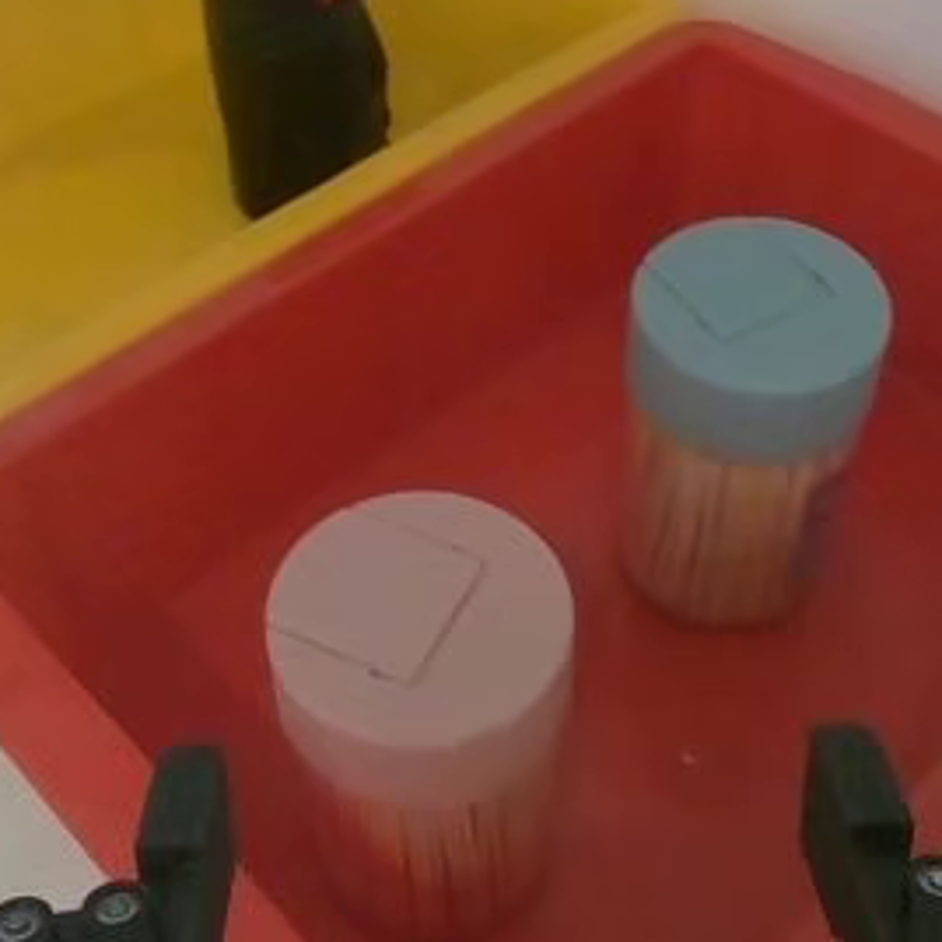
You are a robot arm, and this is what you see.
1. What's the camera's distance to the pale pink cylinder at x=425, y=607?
The pale pink cylinder at x=425, y=607 appears at a camera distance of 22.5 centimeters.
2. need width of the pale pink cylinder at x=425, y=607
A gripper closing on the pale pink cylinder at x=425, y=607 needs an opening of about 4.6 centimeters.
